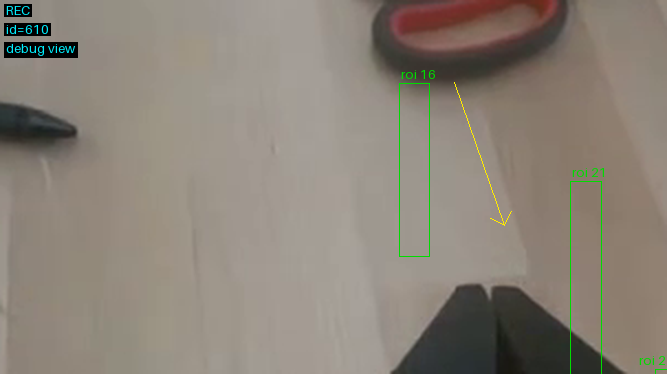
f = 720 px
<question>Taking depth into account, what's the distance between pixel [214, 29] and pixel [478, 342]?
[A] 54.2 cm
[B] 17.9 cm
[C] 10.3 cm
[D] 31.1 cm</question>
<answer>B</answer>
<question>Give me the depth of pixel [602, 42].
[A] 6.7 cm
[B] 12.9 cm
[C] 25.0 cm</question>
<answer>C</answer>
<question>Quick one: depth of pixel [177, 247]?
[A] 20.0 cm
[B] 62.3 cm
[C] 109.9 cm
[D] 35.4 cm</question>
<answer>A</answer>
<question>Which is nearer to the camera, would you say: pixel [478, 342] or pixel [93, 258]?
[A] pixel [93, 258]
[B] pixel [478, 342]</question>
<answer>B</answer>
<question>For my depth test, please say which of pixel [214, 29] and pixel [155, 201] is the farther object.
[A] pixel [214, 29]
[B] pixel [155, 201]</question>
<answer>A</answer>
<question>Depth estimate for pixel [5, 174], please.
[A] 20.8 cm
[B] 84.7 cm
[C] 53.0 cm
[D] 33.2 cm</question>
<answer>A</answer>
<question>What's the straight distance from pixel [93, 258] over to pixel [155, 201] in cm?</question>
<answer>2.3 cm.</answer>
